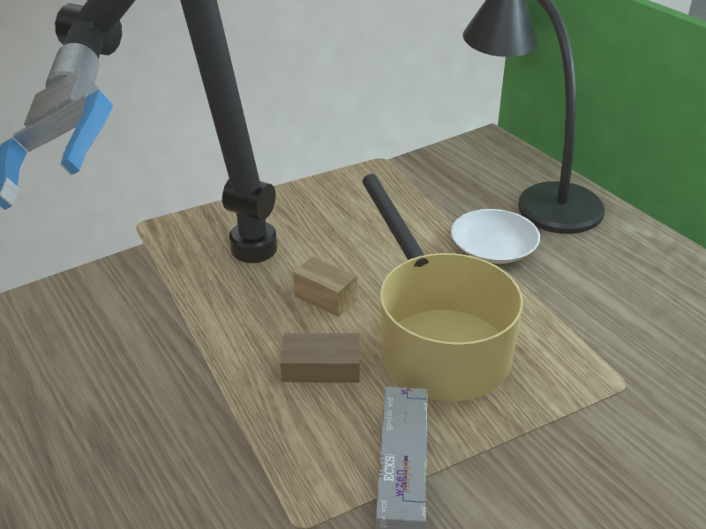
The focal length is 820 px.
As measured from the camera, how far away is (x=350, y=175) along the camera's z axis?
1376 mm

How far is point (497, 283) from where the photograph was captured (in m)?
1.029

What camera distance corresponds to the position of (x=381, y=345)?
3.330ft

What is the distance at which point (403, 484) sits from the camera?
82.8 centimetres

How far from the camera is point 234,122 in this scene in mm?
1033

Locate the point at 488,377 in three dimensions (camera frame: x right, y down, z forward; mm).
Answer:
(159, 133, 960)

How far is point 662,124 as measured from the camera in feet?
4.037

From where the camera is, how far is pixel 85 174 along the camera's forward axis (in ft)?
9.038

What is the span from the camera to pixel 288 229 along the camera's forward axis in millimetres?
1252

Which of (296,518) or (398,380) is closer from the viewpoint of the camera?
(296,518)

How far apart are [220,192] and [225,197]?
1.548m

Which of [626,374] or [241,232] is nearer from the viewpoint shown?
[626,374]

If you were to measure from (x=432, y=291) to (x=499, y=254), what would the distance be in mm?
167

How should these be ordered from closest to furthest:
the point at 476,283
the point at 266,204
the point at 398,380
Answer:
the point at 398,380, the point at 476,283, the point at 266,204

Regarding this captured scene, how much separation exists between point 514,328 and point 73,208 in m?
1.979

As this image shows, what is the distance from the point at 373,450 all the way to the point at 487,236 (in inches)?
17.34

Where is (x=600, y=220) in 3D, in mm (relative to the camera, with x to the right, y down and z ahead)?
(380, -67, 1254)

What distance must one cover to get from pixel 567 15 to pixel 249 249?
641 millimetres

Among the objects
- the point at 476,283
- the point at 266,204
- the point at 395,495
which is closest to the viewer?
the point at 395,495

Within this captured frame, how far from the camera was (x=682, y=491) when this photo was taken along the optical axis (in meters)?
0.869

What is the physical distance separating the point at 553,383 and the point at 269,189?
18.25 inches

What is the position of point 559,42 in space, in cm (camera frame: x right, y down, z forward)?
(29.9, -32.1, 118.0)

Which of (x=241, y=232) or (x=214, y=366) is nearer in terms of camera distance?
(x=214, y=366)
